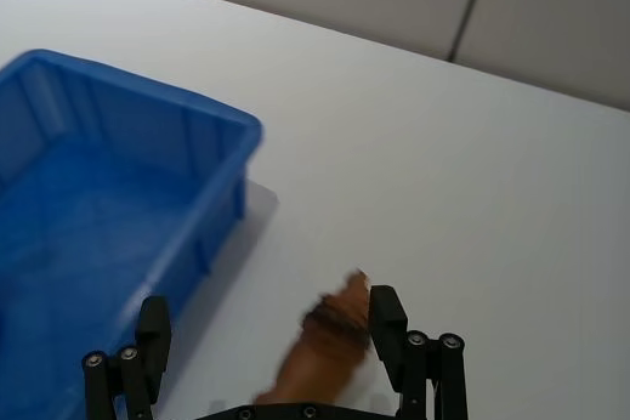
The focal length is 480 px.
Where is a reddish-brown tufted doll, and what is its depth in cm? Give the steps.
Pixel: (324, 348)
Edge pixels: (300, 332), (358, 367)
Apparent size = √((358 − 300)² + (367 − 332)²) = 68 px
True size ≈ 3.1 cm
Depth = focal length × true size / apparent size = 480 × 3.1 / 68 = 21.9 cm
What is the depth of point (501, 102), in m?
0.409
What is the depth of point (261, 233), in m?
0.323
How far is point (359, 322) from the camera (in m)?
0.213
